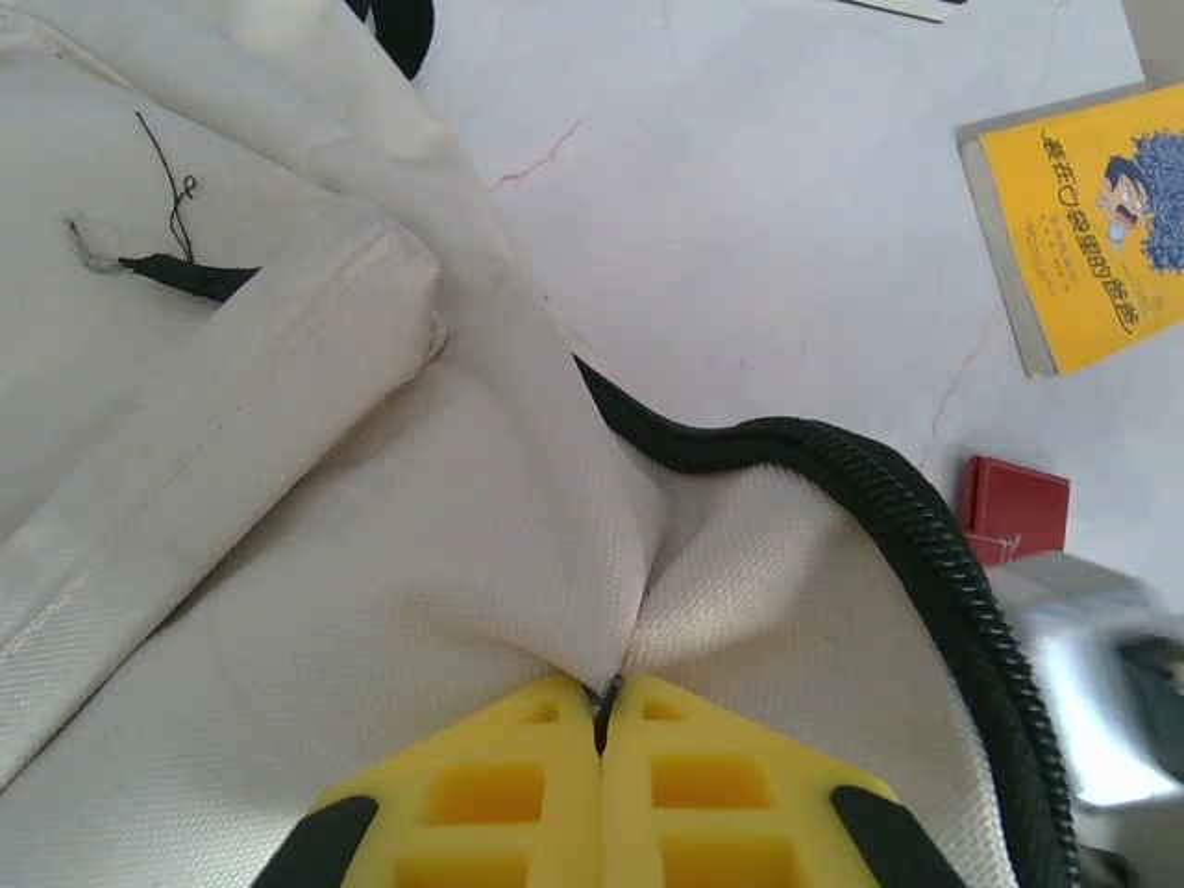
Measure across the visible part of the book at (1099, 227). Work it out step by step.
Real size ≈ 14.4 cm
Endpoints: (1069, 112), (1130, 345)
Size in pixels = √((1130 − 1069)² + (345 − 112)²) = 241 px
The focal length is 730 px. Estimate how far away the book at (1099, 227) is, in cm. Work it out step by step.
Distance from the camera = focal length × real size / size in pixels = 730 × 14.4 / 241 = 43.6 cm
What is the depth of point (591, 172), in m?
0.328
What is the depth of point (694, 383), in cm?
34.1
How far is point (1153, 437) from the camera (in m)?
0.457
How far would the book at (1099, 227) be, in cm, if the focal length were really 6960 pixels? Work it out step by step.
Distance from the camera = focal length × real size / size in pixels = 6960 × 14.4 / 241 = 415.9 cm
